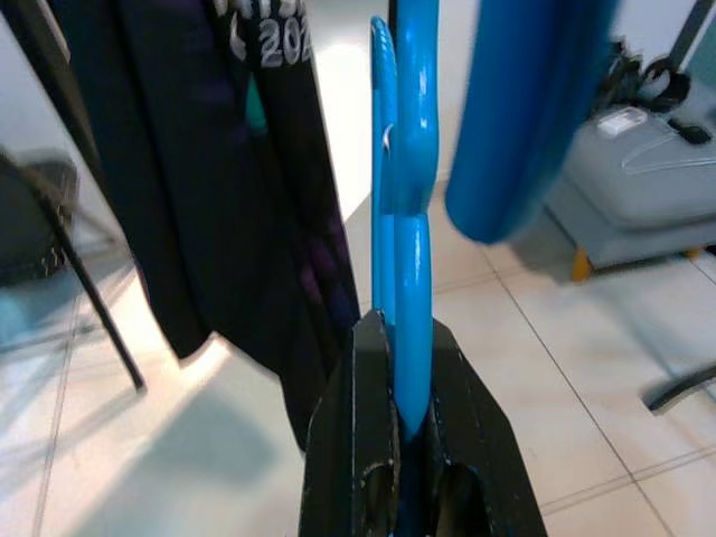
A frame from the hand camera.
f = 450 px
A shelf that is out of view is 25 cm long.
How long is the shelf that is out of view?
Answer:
The shelf is 25 cm long.
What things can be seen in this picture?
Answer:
There are shiny blue hanging objects, dark hanging fabric with some print on it, a black gripper, a grey padded seat with items on top, dark metal legs and a tiled floor.
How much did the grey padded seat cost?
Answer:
The photo can't show what the seat cost, so I can't tell.
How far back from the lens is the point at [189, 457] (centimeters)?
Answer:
roughly 89.4 cm
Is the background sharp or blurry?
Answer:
The background is somewhat blurry.
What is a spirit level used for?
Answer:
A spirit level is used to check whether a surface is perfectly horizontal or vertical.
